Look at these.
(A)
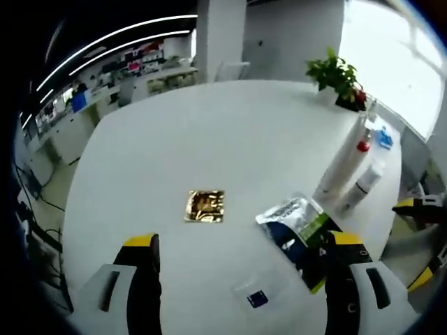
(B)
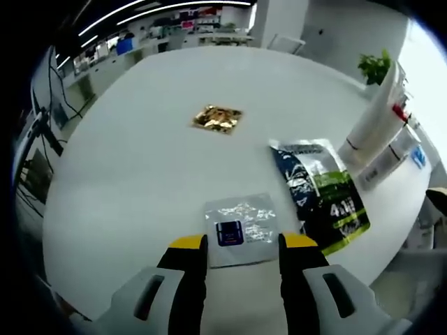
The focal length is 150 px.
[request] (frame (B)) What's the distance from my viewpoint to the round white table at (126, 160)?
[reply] About 159 mm.
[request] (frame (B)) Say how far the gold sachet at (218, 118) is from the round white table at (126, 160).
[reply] About 151 mm.
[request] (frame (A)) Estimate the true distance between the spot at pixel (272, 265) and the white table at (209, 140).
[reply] About 318 mm.
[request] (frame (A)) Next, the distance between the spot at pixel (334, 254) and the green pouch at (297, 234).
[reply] About 151 mm.
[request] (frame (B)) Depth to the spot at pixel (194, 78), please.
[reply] About 306 mm.
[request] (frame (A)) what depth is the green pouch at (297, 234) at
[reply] About 204 mm.
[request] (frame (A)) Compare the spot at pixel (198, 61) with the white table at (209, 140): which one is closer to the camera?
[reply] The white table at (209, 140).
